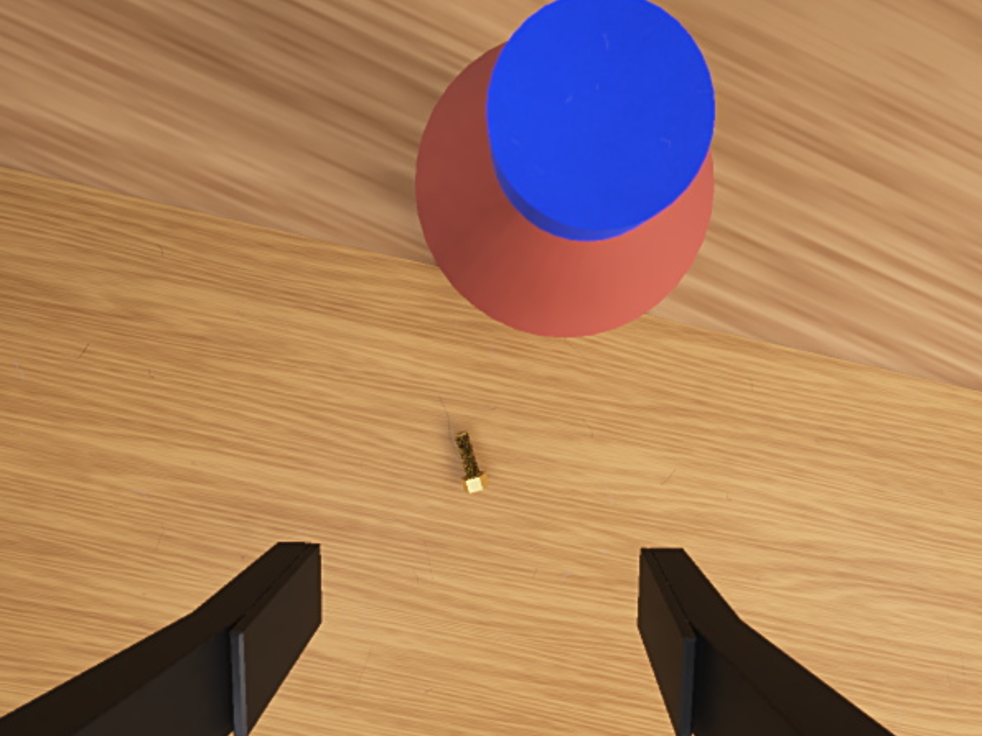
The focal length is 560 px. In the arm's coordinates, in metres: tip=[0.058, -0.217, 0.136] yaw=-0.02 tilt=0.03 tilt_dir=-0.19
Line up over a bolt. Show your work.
Bolt: at (470, 465)
Going straight down, the gripper lands at: (493, 460)
Error right in the picture ≈ -0.009 m
Error up in the picture ≈ 0.001 m
Picture right, in the arm's axes = (cos(yaw), sin(yaw)) = (cos(-0.02), sin(-0.02)) = (1.000, -0.020)
Picture up, in the arm's axes = (-sin(yaw), cos(yaw)) = (0.020, 1.000)
Move = error right × picture right + error up × picture up = -0.009 × (1.000, -0.020) + 0.001 × (0.020, 1.000) = (-0.009, 0.001) m
Goal = tip + move = (0.058, -0.217) + (-0.009, 0.001) = (0.049, -0.216) m
Distance to move = √((-0.009)² + 0.001²) = 0.009 m
Already lined up (within 0.02 m)? 0.009 < 0.02, so yes
